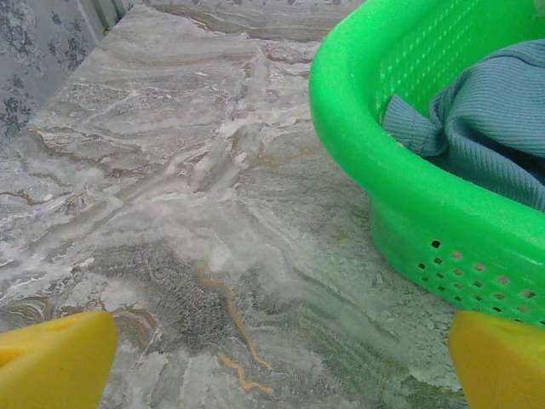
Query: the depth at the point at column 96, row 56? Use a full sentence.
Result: From the viewpoint of this photo, the point at column 96, row 56 is 321 millimetres away.
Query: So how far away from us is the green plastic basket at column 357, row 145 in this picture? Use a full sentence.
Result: Measured from the camera, the green plastic basket at column 357, row 145 is 97 millimetres away.
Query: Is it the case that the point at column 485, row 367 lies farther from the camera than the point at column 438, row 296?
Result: no
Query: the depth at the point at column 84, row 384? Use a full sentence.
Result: The camera sees the point at column 84, row 384 at a depth of 81 millimetres.
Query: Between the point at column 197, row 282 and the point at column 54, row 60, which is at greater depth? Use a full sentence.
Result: In terms of distance to the camera, between the point at column 197, row 282 and the point at column 54, row 60 the larger belongs to the point at column 54, row 60.
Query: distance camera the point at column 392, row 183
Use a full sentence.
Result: The point at column 392, row 183 appears at a camera distance of 90 millimetres.
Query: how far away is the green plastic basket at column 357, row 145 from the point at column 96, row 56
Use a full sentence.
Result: The distance separating the point at column 96, row 56 and the green plastic basket at column 357, row 145 is roughly 324 millimetres.
